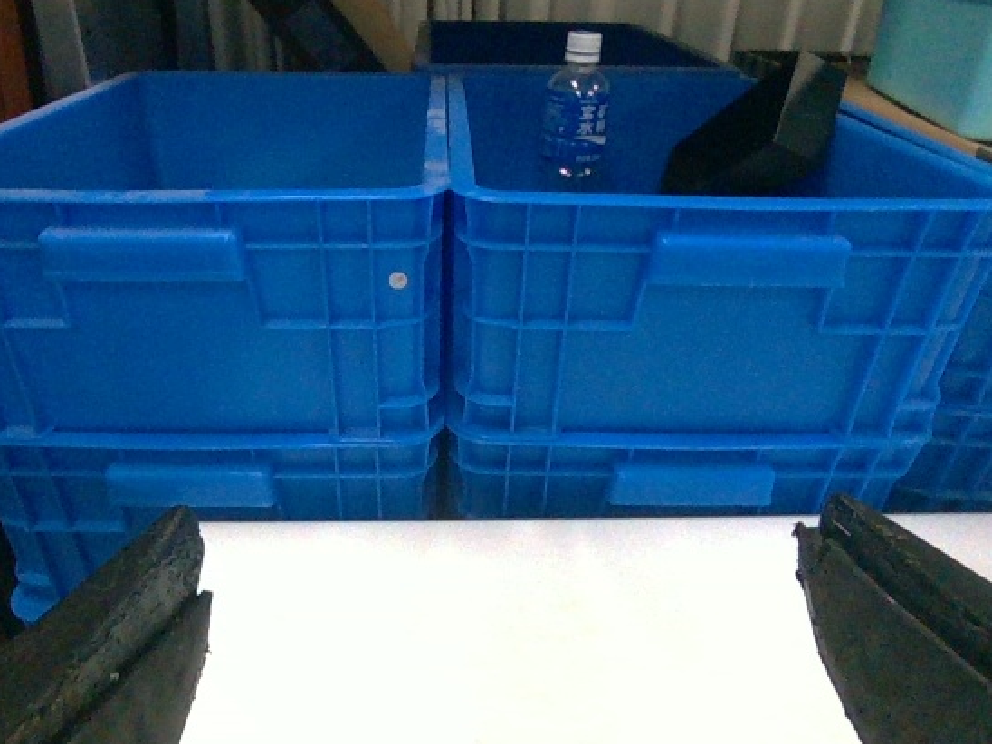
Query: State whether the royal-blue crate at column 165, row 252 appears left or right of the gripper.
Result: Left, no doubt.
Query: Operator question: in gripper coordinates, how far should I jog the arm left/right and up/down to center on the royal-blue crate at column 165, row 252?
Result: Shift 148 mm left and 66 mm down.
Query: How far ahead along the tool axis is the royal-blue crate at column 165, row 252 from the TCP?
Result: Estimated 273 mm.
